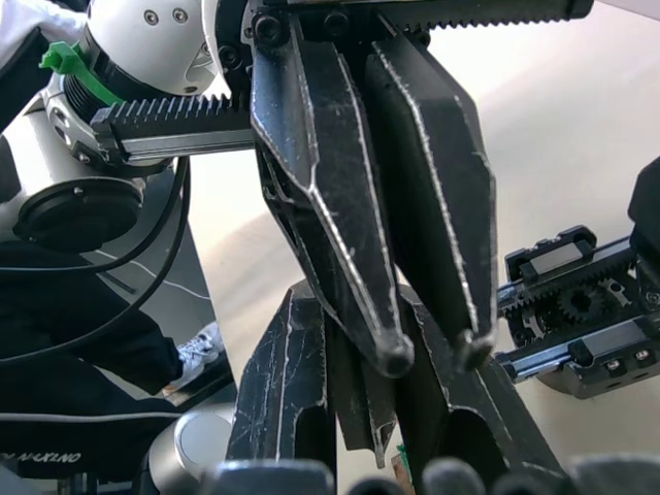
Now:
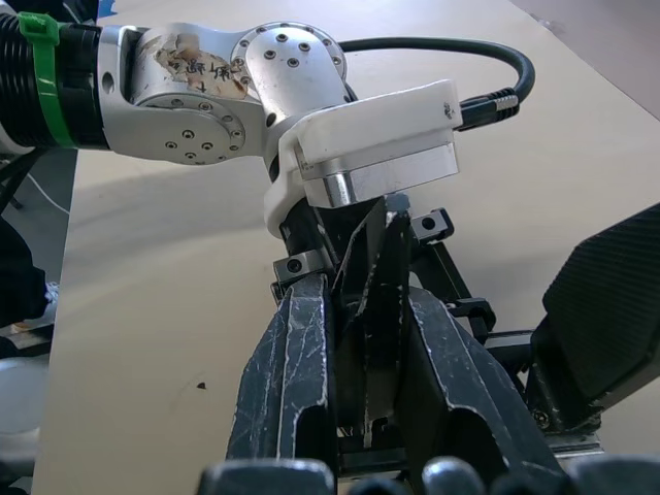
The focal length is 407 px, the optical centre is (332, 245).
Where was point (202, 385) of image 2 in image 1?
hidden
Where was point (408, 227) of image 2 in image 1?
moved
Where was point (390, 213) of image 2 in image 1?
moved
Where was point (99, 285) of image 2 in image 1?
[264, 328]
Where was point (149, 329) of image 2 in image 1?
hidden
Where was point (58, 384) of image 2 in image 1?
hidden
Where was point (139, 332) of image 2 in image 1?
hidden
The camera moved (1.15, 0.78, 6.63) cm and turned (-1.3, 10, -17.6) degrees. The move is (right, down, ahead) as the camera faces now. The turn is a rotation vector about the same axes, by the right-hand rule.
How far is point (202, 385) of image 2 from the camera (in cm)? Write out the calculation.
Match in image 1: hidden, so can't triangulate
Depth ≈ 17.9 cm
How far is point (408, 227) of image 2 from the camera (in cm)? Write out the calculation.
Match in image 1: it moved, so can't triangulate
Depth ≈ 7.0 cm
